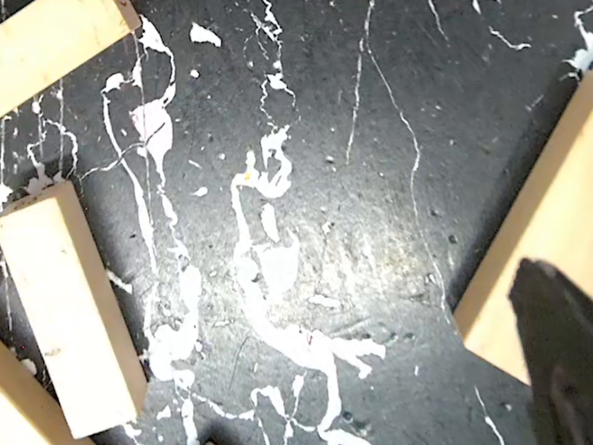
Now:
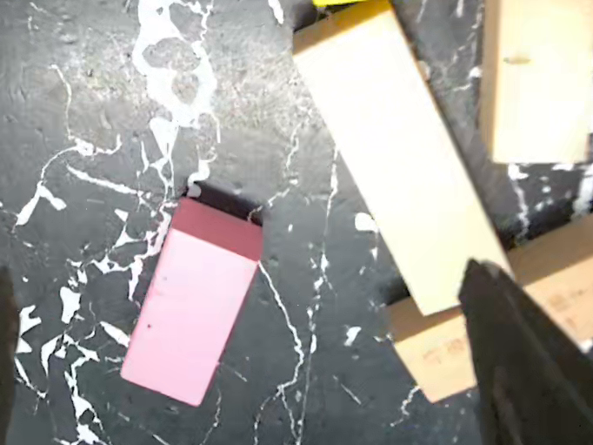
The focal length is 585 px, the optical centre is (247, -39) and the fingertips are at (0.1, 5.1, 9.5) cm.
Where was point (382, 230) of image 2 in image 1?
out of view
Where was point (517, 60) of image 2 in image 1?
[54, 351]
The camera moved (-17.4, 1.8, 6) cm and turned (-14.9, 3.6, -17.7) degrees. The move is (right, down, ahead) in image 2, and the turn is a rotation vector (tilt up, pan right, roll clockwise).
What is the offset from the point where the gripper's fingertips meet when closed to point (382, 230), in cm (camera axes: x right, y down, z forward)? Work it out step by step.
Same point in image 1: out of view, so can't triangulate
Depth by eye: about 17.0 cm
Right of the camera: about 3.9 cm
Down from the camera: about 7.3 cm
From the fingertips = (right, down, depth) - fingertips = (3.9, 7.3, 17.0) - (0.1, 5.1, 9.5) = (3.8, 2.2, 7.5) cm
Between the fingers? no
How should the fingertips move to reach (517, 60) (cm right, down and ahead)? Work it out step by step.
Same point in image 1: (54, 351)
Lens distortion: small
Corrected for the turn = (54, 351) rotated by (14.9, -3.6, 17.7) degrees = (-42, 97)
Parallax in x = -42 - 517 = -559 px
Pixels from centre = -42 - 247 = -289 px
Depth = (focal length * move right - pixels from centre * move ahead) / parallax = (585 * (-17.4) - (-289) * 6) / (-559) = (-10179 - (-1734)) / (-559) = -8445 / (-559) = 15.1 cm
Right of the camera: about 7.1 cm
Down from the camera: about 2.4 cm
From the fingertips = (right, down, depth) - fingertips = (7.1, 2.4, 15.1) - (0.1, 5.1, 9.5) = (7.0, -2.7, 5.6) cm
Between the fingers? no
